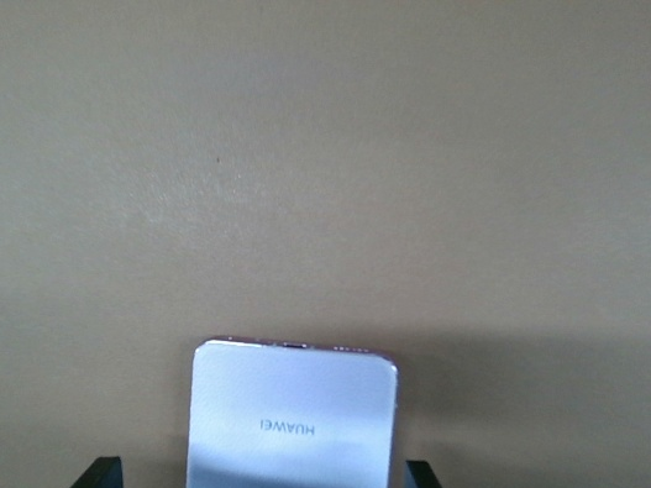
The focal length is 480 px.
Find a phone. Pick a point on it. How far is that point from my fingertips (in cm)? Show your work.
Where the fingertips would meet: pixel (268, 472), depth ≈ 16.4 cm
Phone: pixel (292, 419), depth ≈ 17.3 cm
Ahead = object depth − fingertip depth = 17.3 − 16.4 = 0.9 cm
Right of the fingertips ≈ 0.8 cm
Down from the fingertips ≈ -1.6 cm
Distance = √(ahead² + right² + down²) = √(0.9² + 0.8² + (-1.6)²) = 2.0 cm
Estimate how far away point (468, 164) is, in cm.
18.2
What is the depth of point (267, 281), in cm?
18.9
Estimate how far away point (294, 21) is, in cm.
18.6
